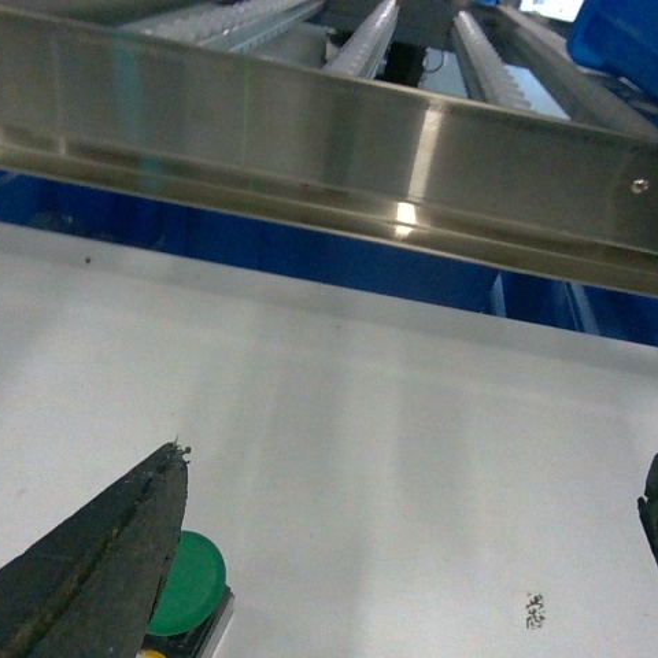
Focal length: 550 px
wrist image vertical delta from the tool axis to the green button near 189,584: Down 109 mm.
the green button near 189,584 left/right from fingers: Left 74 mm.
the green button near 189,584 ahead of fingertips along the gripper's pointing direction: 52 mm.
